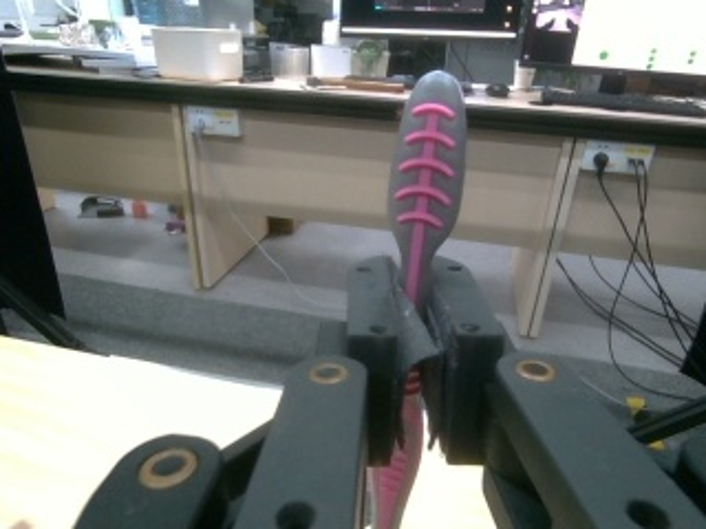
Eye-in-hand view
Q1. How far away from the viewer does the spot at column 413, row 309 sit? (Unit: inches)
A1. 3.7 in.

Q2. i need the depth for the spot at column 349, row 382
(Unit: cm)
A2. About 6.8 cm.

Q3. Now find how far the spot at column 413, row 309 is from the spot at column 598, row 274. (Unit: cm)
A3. Just about 206.1 cm.

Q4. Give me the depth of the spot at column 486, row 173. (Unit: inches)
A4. The depth is 54.6 in.

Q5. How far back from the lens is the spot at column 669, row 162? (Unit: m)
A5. Somewhere near 1.240 m.

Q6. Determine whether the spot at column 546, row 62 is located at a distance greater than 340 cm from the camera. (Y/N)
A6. N.

